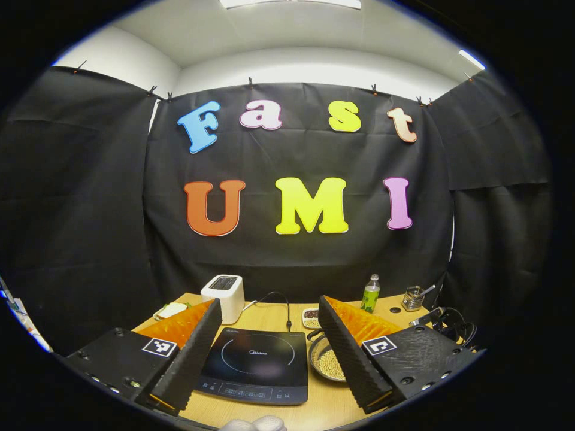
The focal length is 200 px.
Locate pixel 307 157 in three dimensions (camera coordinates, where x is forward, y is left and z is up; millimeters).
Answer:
(866, -98, 310)

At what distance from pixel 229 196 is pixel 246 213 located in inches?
4.70

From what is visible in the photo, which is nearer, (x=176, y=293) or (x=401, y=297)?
(x=401, y=297)

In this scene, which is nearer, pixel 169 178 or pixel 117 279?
pixel 117 279

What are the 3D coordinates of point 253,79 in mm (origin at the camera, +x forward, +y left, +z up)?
(891, 186, 960)

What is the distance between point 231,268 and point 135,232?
0.532 meters

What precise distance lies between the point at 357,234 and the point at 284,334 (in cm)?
58.7

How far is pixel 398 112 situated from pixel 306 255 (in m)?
1.091

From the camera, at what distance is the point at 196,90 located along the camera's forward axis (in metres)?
0.893

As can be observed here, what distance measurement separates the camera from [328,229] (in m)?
0.857

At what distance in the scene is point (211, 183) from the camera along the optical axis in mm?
853

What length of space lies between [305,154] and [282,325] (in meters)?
0.834

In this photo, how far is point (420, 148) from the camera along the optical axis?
83.3 cm

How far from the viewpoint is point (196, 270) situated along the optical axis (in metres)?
0.830

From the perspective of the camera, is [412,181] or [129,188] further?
[412,181]

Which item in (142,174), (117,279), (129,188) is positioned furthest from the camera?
(142,174)

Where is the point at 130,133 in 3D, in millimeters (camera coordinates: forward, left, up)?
(661, 810, 506)

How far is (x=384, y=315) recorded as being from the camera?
0.581 meters

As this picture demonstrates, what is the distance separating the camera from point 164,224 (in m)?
0.822

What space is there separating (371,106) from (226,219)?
3.548 ft

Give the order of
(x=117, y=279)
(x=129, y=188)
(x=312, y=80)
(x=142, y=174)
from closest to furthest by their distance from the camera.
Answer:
(x=117, y=279)
(x=129, y=188)
(x=142, y=174)
(x=312, y=80)

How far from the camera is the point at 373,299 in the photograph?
58.6cm

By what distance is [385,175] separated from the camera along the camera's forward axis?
86.3cm
